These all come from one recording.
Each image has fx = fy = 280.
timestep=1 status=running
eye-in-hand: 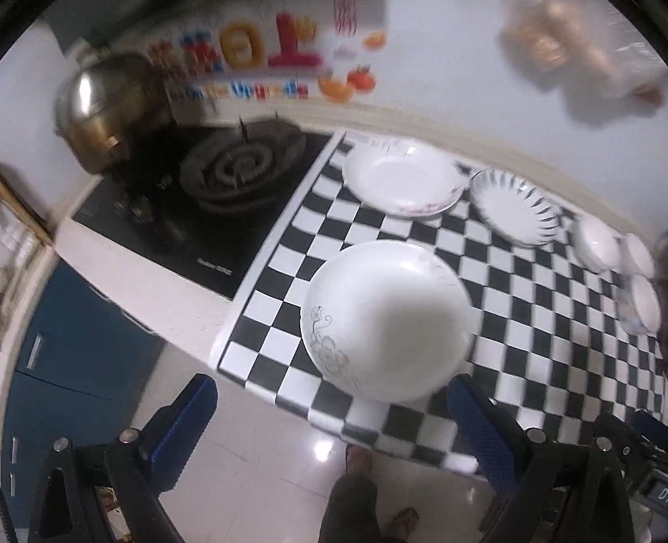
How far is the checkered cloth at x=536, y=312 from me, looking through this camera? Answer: around 0.326 meters
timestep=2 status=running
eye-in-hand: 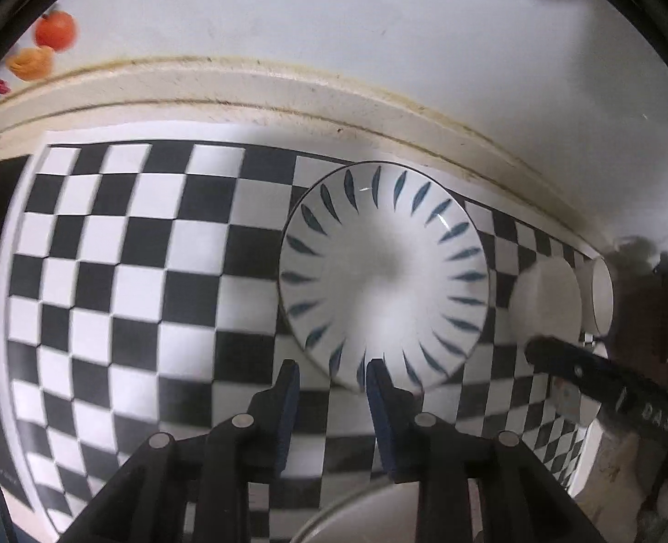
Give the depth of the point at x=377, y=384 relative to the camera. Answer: around 0.097 meters
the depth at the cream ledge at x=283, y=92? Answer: around 0.209 meters
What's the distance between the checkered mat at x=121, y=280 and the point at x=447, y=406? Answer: around 0.302 meters
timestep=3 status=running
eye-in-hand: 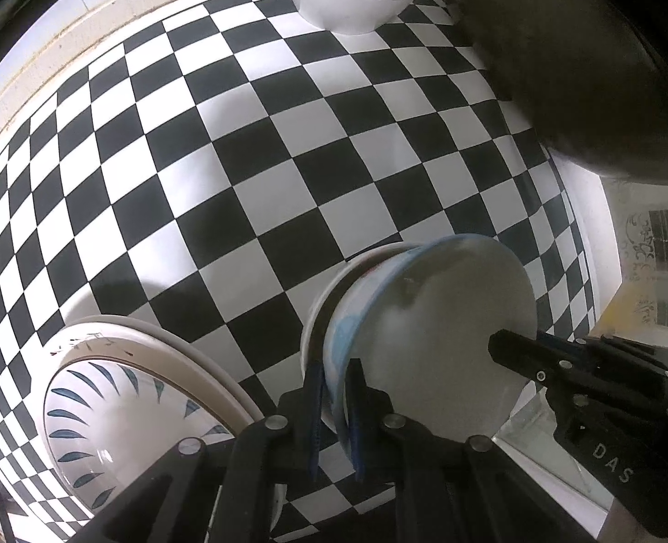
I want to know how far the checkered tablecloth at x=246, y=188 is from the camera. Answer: around 0.170 meters
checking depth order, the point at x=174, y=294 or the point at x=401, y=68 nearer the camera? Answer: the point at x=174, y=294
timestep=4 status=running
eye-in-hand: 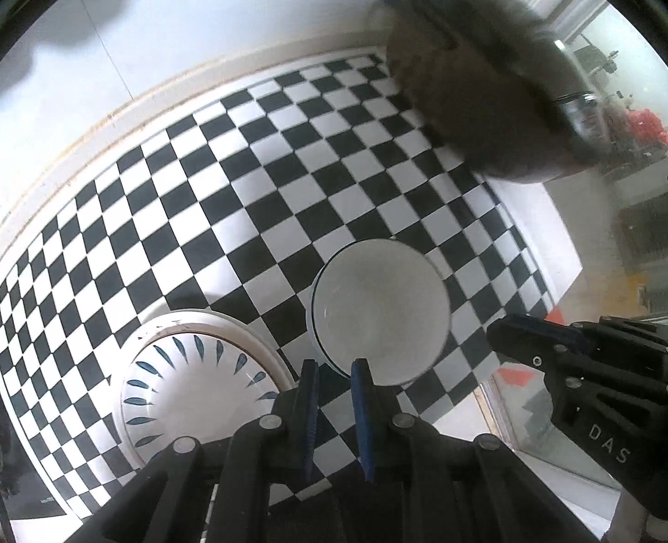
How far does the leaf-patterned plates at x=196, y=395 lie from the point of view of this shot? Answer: around 0.235 meters
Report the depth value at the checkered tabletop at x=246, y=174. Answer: around 0.306 meters
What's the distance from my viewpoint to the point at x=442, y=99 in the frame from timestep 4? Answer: around 0.270 meters
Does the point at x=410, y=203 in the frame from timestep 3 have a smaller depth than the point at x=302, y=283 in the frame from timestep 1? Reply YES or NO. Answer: YES
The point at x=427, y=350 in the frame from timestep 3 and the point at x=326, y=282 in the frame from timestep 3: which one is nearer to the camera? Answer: the point at x=427, y=350 in the frame from timestep 3
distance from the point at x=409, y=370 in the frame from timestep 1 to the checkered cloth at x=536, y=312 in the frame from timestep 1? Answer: around 0.215 meters
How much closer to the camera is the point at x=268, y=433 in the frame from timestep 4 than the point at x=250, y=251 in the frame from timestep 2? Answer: 0.132 meters
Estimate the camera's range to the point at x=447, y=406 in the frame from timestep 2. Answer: around 0.228 meters
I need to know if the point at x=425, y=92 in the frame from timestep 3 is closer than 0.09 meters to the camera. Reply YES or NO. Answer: NO
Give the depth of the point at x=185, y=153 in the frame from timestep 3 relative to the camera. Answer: around 0.161 meters
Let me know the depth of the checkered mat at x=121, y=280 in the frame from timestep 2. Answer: around 0.170 meters
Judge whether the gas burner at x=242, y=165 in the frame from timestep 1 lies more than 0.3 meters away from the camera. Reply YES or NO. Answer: YES
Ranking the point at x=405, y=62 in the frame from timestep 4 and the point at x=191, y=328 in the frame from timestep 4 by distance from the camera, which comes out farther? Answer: the point at x=405, y=62 in the frame from timestep 4
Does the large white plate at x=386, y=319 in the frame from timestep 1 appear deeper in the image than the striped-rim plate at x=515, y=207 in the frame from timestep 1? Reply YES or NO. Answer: NO
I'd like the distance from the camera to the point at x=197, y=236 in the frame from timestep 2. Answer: around 0.191 meters
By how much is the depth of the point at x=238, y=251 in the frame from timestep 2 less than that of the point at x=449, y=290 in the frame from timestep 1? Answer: 0.137 meters
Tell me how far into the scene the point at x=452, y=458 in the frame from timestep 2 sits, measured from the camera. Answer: around 0.058 meters
